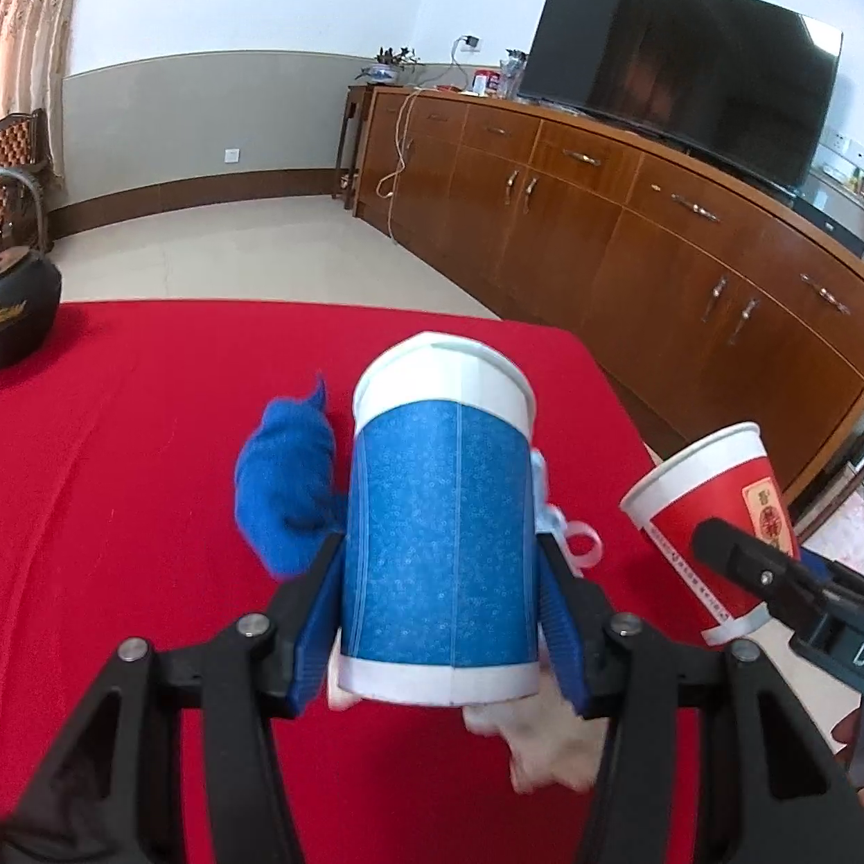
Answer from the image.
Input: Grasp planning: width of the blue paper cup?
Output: About 0.047 m
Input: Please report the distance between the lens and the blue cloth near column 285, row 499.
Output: About 0.187 m
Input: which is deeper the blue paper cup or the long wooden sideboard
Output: The long wooden sideboard
